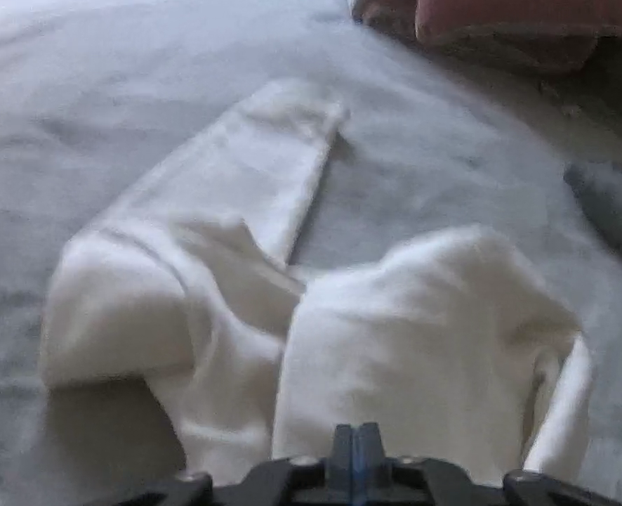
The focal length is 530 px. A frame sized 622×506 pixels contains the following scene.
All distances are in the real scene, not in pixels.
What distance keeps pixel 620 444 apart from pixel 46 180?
368mm

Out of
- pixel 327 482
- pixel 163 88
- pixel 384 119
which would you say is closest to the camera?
pixel 327 482

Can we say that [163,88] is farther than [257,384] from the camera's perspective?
Yes

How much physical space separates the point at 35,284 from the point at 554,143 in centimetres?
60.3

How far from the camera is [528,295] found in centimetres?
20.4

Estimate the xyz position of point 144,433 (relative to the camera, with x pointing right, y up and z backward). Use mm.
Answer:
(-65, -68, -185)

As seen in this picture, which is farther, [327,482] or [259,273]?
[259,273]

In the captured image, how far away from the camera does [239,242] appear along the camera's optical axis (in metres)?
0.24

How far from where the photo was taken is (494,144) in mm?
529

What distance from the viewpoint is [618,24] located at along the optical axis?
617mm

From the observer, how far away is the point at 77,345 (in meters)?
0.18

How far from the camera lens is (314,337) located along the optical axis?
18.0 centimetres

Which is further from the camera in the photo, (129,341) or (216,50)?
(216,50)

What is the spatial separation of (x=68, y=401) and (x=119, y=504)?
0.412ft

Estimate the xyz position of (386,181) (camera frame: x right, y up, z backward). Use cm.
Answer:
(5.7, 5.5, -39.4)

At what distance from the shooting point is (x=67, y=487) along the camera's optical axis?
0.519ft

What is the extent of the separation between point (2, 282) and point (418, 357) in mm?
190

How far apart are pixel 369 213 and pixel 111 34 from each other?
35.8 cm

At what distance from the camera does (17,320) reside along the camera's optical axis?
8.06 inches

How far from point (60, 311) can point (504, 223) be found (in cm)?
33.3

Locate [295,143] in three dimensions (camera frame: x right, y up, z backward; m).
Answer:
(-0.012, 0.084, -0.399)

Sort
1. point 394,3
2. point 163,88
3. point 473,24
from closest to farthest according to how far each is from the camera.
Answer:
point 163,88, point 473,24, point 394,3

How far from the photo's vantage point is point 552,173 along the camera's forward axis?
519 millimetres
